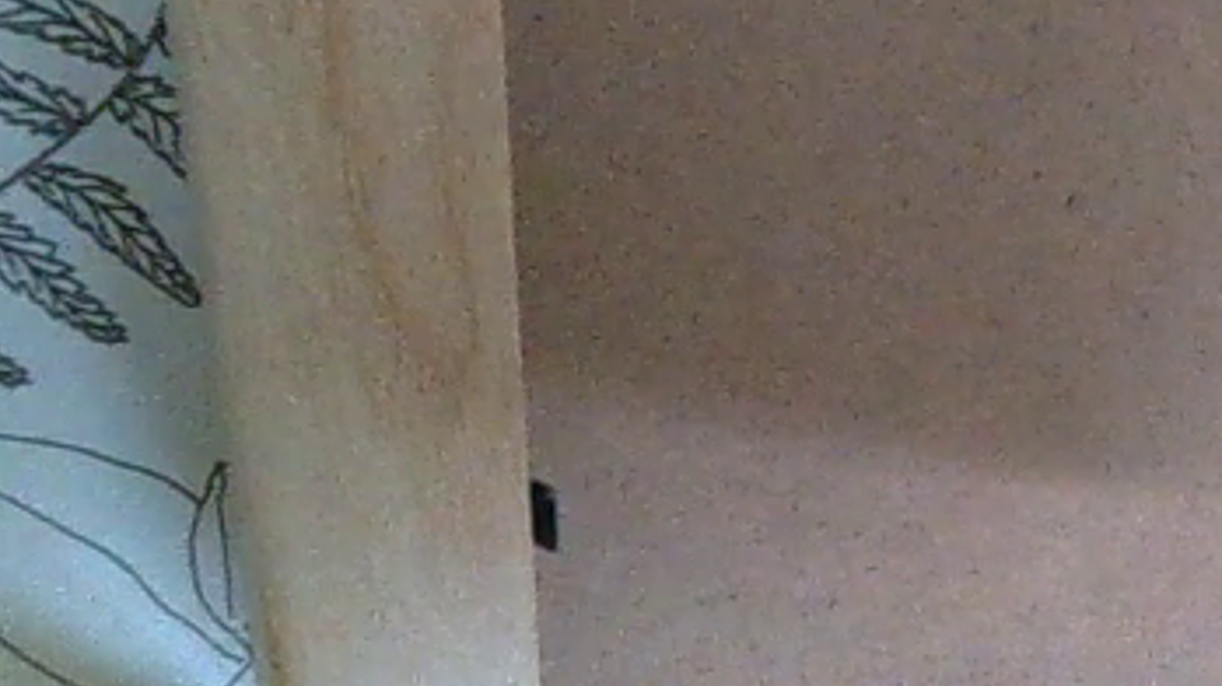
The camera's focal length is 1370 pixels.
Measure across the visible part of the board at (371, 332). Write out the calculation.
Actual span ≈ 1.7 cm
Edges: (218, 341), (516, 324)
Span in the image = √((516 - 218)² + (341 - 324)²) = 298 px
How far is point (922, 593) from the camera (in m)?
0.117
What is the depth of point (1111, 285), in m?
0.118
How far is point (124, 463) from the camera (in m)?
0.082
